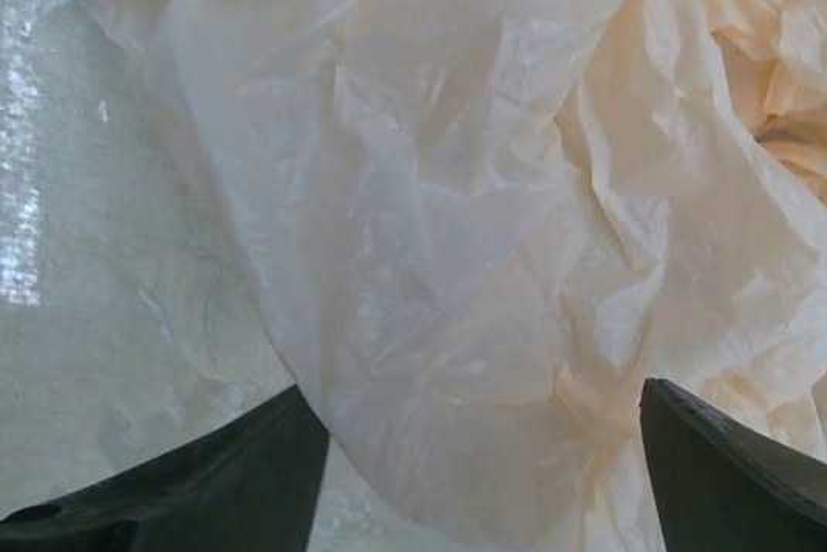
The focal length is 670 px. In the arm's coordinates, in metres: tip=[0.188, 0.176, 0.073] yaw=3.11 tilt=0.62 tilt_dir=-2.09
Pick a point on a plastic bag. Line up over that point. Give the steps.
Plastic bag: at (461, 88)
Where the gripper would land: (480, 391)
Gap right in the picture: about 0.004 m
Gap up in the picture: about 0.066 m
Picture right, in the arm's axes = (cos(yaw), sin(yaw)) = (cos(3.11), sin(3.11)) = (-1.000, 0.032)
Picture up, in the arm's axes = (-sin(yaw), cos(yaw)) = (-0.032, -1.000)
Move = gap right * picture right + gap up * picture up = 0.004 * (-1.000, 0.032) + 0.066 * (-0.032, -1.000) = (-0.006, -0.066) m
New position = tip + move = (0.188, 0.176) + (-0.006, -0.066) = (0.182, 0.110) m
Distance to move = sqrt((-0.006)^2 + (-0.066)^2) = 0.066 m
Lined up before moving (within 0.02 m)? 0.066 >= 0.02, so no
